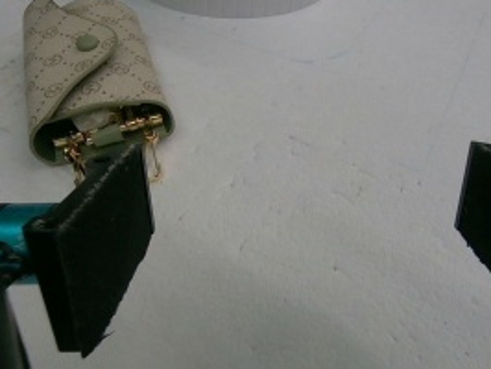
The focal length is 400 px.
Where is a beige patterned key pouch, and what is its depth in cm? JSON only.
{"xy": [95, 100], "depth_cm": 17.2}
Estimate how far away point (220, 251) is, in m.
0.157
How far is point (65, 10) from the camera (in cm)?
20.7
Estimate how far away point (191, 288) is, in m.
0.146
